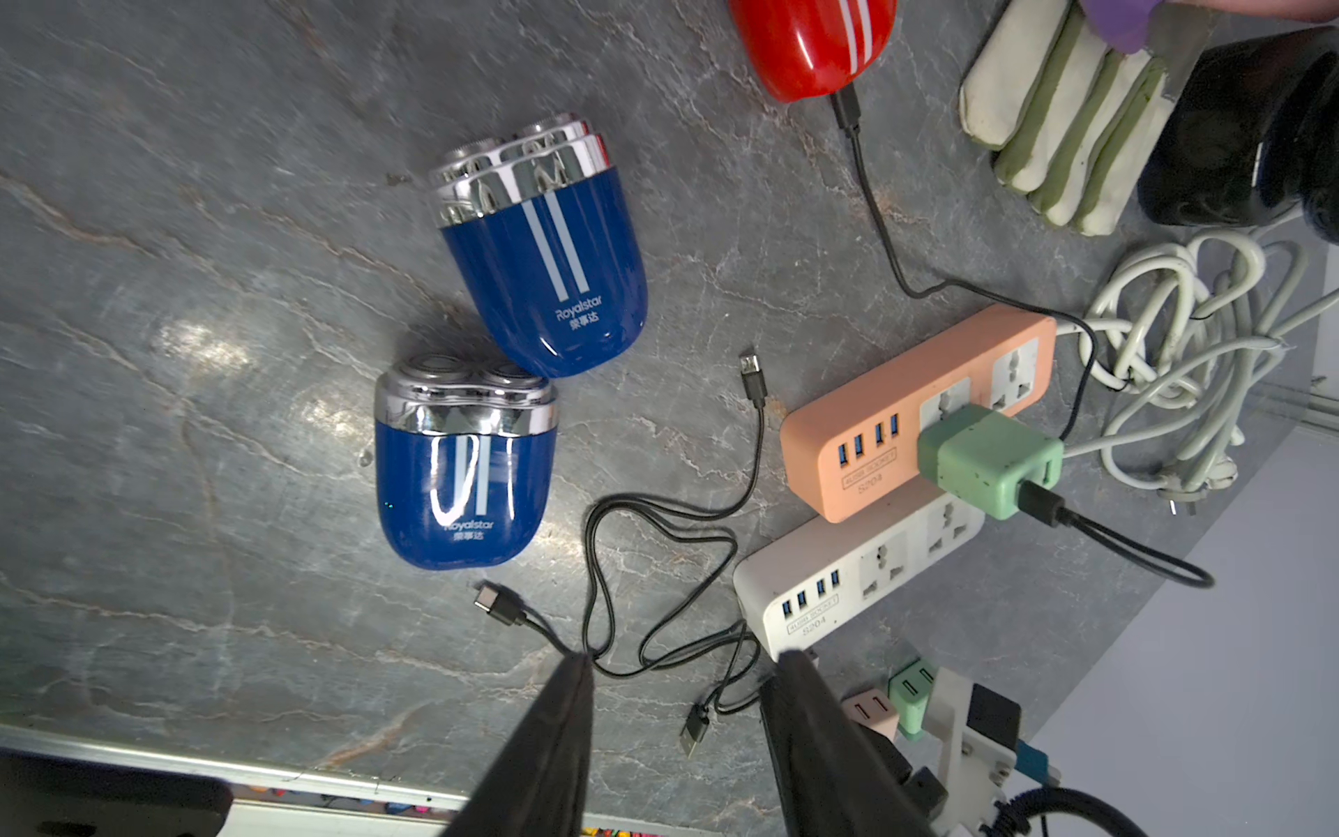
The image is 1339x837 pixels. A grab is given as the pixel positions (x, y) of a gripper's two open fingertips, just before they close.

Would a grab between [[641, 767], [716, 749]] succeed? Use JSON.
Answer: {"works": false, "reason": "slips"}

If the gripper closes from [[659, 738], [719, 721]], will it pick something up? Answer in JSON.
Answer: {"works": true}

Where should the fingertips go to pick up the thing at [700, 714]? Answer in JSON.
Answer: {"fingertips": [[656, 725], [725, 722]]}

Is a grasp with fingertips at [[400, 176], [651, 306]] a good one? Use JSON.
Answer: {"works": true}

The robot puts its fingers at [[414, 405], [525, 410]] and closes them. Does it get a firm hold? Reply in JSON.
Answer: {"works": false, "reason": "too_narrow"}

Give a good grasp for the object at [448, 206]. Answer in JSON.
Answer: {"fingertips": [[330, 349], [590, 425]]}

